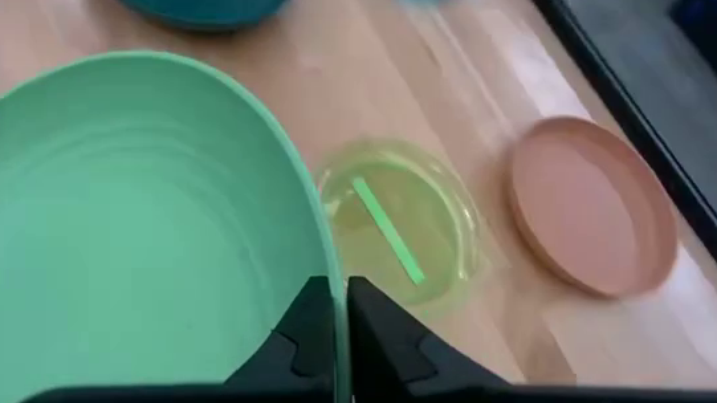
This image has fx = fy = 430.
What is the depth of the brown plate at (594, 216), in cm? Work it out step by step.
Actual size ≈ 18.9 cm
Edge pixels: (531, 129), (651, 288)
Size in the image = √((651 − 531)² + (288 − 129)²) = 199 px
Distance = focal length × actual size / size in the image = 430 × 18.9 / 199 = 40.8 cm
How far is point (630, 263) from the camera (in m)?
0.410
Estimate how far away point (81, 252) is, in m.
0.160
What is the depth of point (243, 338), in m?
0.134
